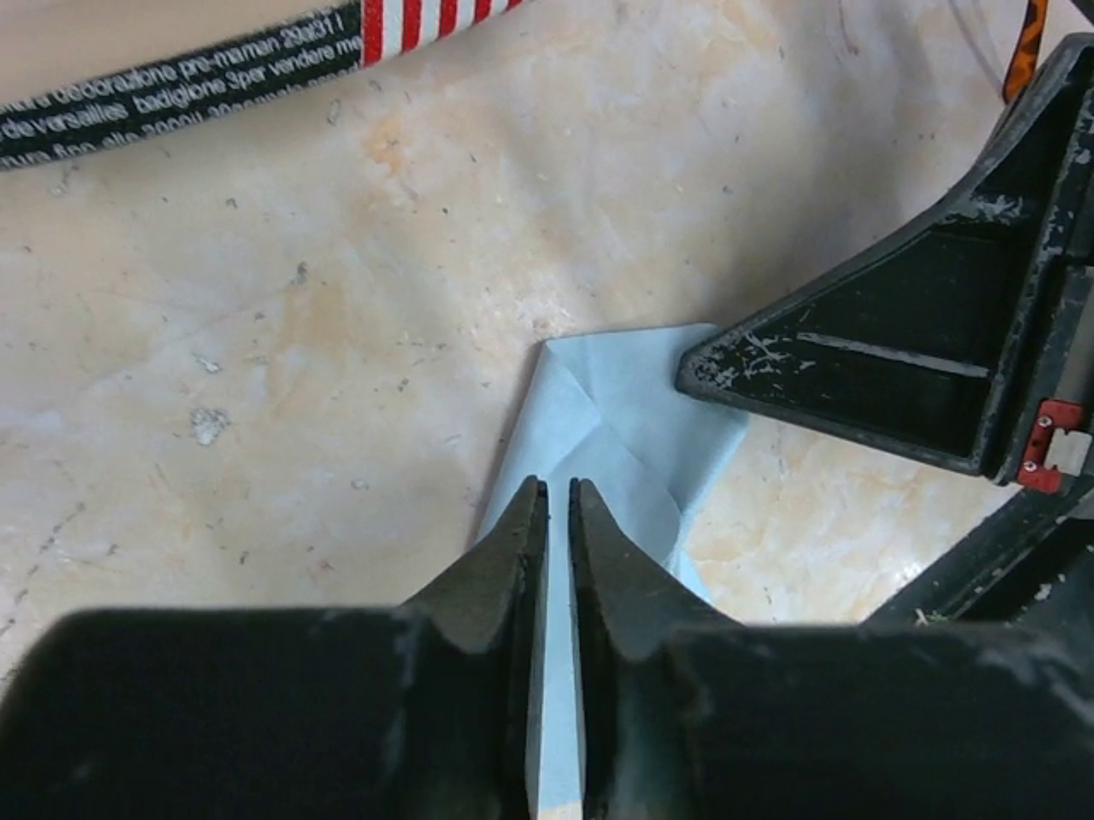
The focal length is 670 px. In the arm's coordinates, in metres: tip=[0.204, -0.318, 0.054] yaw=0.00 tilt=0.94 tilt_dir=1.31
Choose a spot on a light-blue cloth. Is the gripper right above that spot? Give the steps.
Light-blue cloth: pixel (605, 419)
Spot straight below the gripper: (511, 483)
Offset right in the picture ≈ 0.029 m
Offset up in the picture ≈ 0.018 m
Picture right, in the arm's axes = (cos(yaw), sin(yaw)) = (cos(0.00), sin(0.00)) = (1.000, 0.000)
Picture up, in the arm's axes = (-sin(yaw), cos(yaw)) = (0.000, 1.000)
Move = offset right × picture right + offset up × picture up = 0.029 × (1.000, 0.000) + 0.018 × (0.000, 1.000) = (0.029, 0.018) m
Goal = tip + move = (0.204, -0.318) + (0.029, 0.018) = (0.233, -0.300) m
Length of the move = √(0.029² + 0.018²) = 0.034 m
Lined up (within 0.02 m)? 0.034 ≥ 0.02, so no
